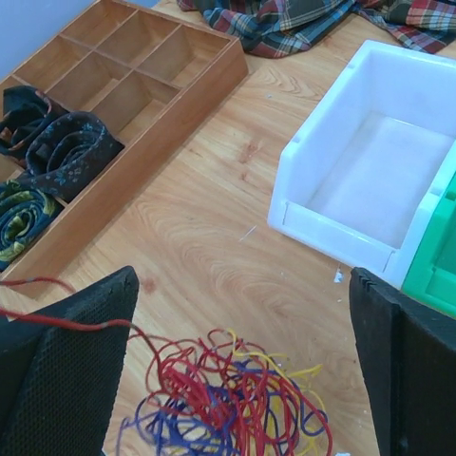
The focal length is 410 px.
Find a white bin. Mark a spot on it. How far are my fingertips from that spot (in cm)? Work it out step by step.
Where the fingertips would meet: at (243, 279), depth ≈ 14.9 cm
White bin: at (371, 156), depth ≈ 39.2 cm
Ahead = object depth − fingertip depth = 39.2 − 14.9 = 24.3 cm
Right of the fingertips ≈ 11.3 cm
Down from the fingertips ≈ -8.6 cm
Straight-line distance = √(ahead² + right² + down²) = √(24.3² + 11.3² + (-8.6)²) = 28.1 cm
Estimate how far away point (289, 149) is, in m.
0.320
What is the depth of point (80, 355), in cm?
10.1
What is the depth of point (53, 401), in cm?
8.8
